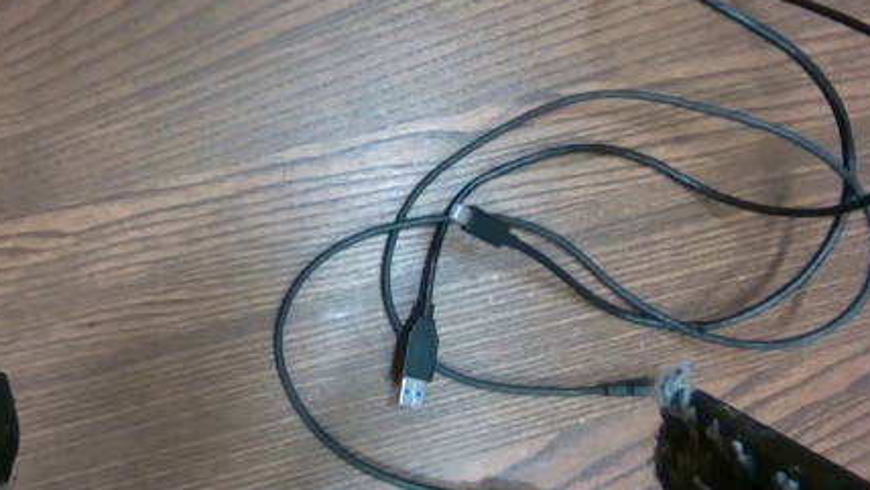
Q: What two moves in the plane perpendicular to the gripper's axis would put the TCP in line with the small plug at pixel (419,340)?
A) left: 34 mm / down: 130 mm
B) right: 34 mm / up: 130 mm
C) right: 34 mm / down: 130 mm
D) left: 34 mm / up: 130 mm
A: C)
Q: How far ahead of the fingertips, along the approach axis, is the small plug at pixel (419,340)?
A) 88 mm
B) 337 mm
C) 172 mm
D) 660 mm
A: C)
